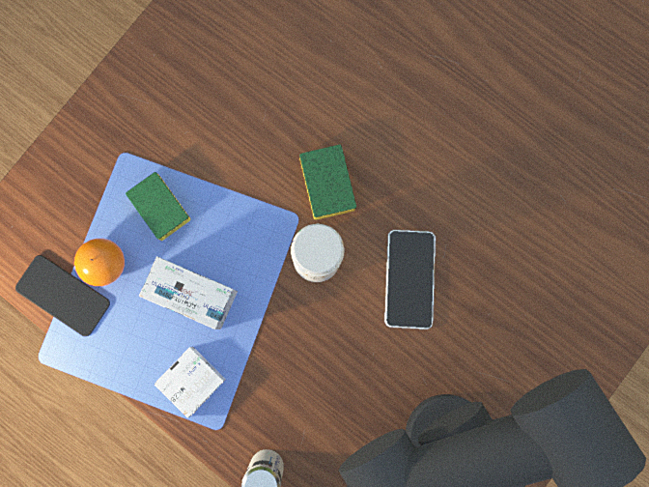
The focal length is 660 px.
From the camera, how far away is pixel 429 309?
107.5cm

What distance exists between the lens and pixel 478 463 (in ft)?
2.551

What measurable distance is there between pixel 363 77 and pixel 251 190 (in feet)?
0.884

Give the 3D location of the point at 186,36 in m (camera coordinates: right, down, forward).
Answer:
(-0.236, -0.356, 1.131)

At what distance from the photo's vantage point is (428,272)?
1.082 m

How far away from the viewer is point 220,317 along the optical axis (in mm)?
1005

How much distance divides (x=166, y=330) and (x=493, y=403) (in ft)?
1.756

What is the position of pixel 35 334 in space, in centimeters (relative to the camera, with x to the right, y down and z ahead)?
(-73.7, 23.3, 166.0)

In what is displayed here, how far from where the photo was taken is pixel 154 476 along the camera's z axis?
63.99 inches

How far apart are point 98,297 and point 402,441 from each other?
54.0 centimetres

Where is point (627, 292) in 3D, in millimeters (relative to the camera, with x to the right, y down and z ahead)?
(485, 78, 1093)

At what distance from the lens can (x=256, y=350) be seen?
3.508ft

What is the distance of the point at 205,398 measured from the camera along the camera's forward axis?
3.371 feet

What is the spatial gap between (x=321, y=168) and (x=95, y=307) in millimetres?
430

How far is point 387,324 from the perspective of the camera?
107.1cm

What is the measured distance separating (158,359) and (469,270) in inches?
20.63

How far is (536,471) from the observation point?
29.77 inches
